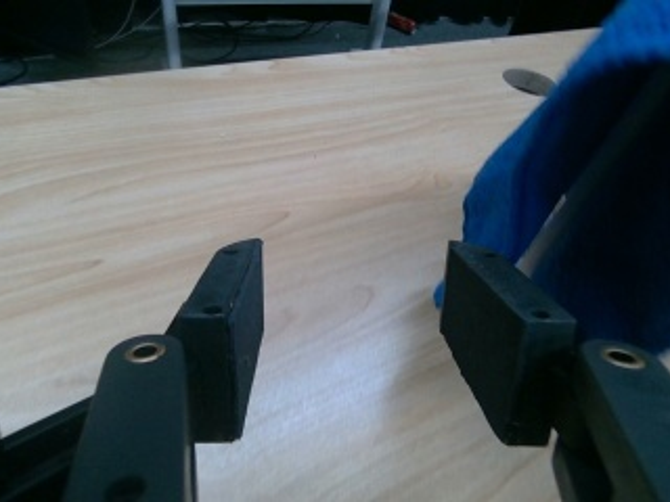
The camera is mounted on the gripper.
[request] From the camera's point of view, which is nearer: the surface at (323, 352) or the surface at (189, 162)?
[reply] surface at (323, 352)
[request] How much is the distance from the surface at (304, 183) to the surface at (189, 162)? Answer in cm. Leave out the unit.
[reply] 7.1
[request] Find the distance between the surface at (516, 124) and the camera. Answer in cm. Leave out the unit.
[reply] 35.9
[request] Say which is nearer to the lens: the surface at (507, 394) or the surface at (304, 183).
[reply] surface at (507, 394)
[request] Depth order question: does the surface at (158, 268) come after the surface at (91, 364) going away from the camera? (Y/N)
[reply] Y.
